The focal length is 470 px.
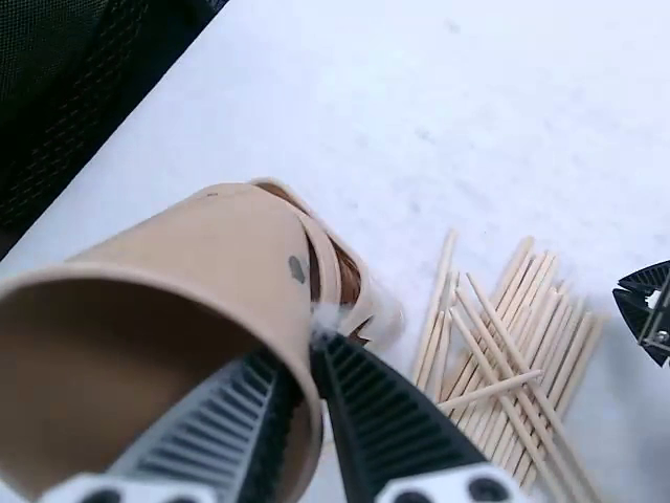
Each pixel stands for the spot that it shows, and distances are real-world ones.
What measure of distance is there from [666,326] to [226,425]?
8.31 inches

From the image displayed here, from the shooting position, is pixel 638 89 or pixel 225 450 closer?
pixel 225 450

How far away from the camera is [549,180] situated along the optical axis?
0.310 m

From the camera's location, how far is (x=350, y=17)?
351 millimetres

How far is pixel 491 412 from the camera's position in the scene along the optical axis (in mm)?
287

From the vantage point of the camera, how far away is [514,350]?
28.5 cm

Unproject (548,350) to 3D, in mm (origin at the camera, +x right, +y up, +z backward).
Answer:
(134, -63, -286)

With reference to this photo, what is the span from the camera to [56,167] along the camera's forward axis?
41.0 cm

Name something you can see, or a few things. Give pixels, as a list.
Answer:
- brown paper cup (178, 292)

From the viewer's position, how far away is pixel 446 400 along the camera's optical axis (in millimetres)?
293

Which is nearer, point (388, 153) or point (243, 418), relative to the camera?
point (243, 418)

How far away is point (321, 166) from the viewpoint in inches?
13.35

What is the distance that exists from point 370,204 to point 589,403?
0.182 m

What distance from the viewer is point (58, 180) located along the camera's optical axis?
40.9 centimetres

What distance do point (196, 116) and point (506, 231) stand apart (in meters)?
0.240

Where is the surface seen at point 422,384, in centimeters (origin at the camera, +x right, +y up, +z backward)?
(6.2, -8.7, -30.1)

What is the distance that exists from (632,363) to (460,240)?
0.406ft
